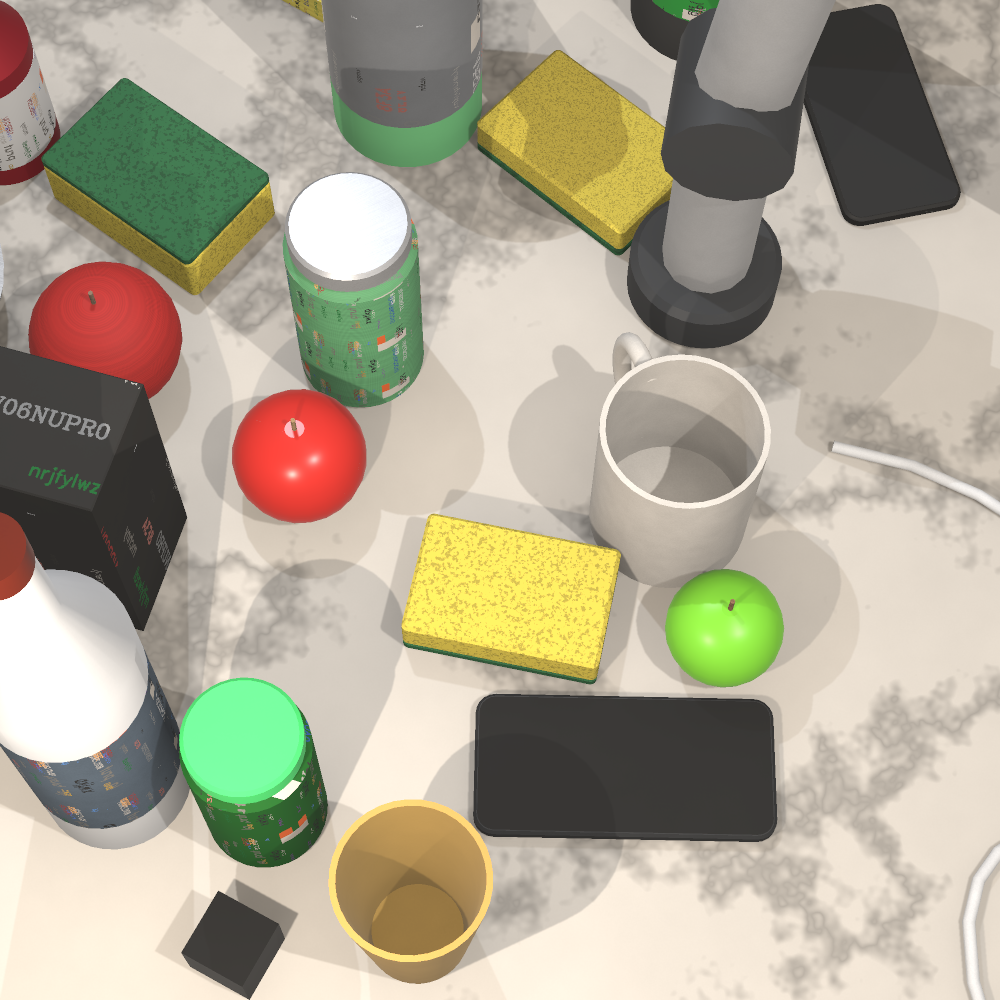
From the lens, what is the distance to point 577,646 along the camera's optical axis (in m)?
1.03

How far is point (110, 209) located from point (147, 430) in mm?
201

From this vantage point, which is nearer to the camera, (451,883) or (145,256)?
(451,883)

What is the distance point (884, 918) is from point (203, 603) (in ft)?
1.26

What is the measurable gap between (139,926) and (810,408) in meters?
0.45

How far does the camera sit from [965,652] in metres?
1.06

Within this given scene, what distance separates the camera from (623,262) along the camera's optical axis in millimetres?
1160

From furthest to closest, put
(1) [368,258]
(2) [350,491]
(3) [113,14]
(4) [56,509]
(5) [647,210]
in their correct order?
(3) [113,14] → (5) [647,210] → (2) [350,491] → (1) [368,258] → (4) [56,509]

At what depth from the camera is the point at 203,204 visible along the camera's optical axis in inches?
44.31

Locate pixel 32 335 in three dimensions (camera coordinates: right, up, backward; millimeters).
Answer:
(-247, 87, -1074)

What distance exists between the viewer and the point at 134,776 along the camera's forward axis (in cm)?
93.5

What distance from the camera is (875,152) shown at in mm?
1182

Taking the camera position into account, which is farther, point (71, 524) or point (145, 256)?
point (145, 256)

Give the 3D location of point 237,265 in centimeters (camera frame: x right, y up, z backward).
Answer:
(-15.0, 13.4, -115.7)

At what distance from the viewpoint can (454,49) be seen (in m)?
1.10

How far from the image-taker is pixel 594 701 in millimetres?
1043

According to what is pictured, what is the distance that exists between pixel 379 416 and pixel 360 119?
0.17 metres
